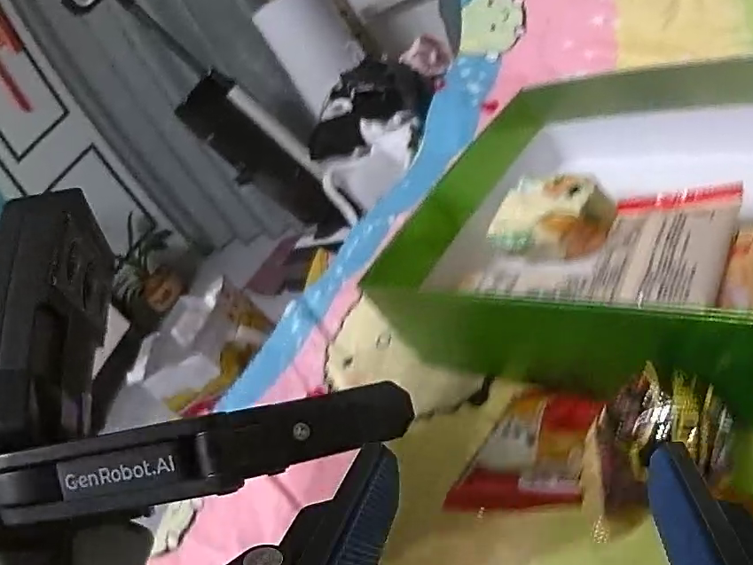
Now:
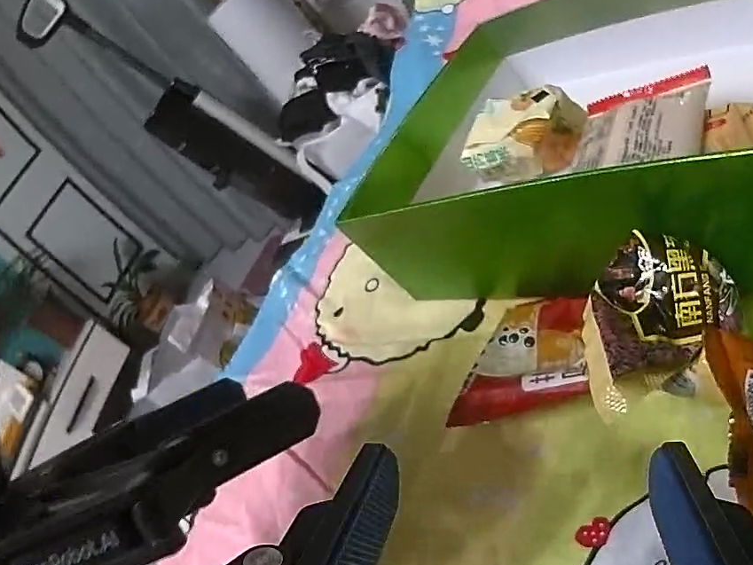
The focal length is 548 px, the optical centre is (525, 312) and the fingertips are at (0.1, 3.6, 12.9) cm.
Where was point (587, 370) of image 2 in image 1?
[582, 481]
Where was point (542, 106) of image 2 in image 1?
[573, 201]
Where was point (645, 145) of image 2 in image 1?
[669, 266]
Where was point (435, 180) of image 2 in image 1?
[459, 248]
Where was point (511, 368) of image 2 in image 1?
[510, 461]
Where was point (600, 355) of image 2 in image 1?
[596, 480]
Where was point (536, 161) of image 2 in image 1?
[559, 248]
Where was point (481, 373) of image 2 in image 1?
[481, 463]
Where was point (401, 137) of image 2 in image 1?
[431, 198]
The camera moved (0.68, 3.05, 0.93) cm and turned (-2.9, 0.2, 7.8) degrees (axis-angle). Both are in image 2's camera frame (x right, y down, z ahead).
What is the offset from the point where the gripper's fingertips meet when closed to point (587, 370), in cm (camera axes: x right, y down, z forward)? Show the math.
Same point in image 1: (582, 481)
Lens distortion: too large to triangulate
Depth by eye ≈ 20.5 cm
Right of the camera = (x - centre x) * depth / focal length = (587 - 525) * 20.5 / 548 = 2.3 cm
Down from the camera = (y - centre y) * depth / focal length = (370 - 312) * 20.5 / 548 = 2.2 cm
Offset = (right, down, depth) - fingertips = (2.3, 2.2, 20.5) - (0.1, 3.6, 12.9) = (2.2, -1.4, 7.6) cm
Is that point where the fingertips would close? no
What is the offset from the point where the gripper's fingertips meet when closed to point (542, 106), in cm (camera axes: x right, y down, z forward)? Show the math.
Same point in image 1: (573, 201)
Lens distortion: too large to triangulate
Depth by eye ≈ 26.8 cm
Right of the camera ≈ 0.9 cm
Down from the camera ≈ -10.6 cm
Offset = (right, down, depth) - fingertips = (0.9, -10.6, 26.8) - (0.1, 3.6, 12.9) = (0.8, -14.2, 13.9) cm
Is that point where the fingertips would close? no
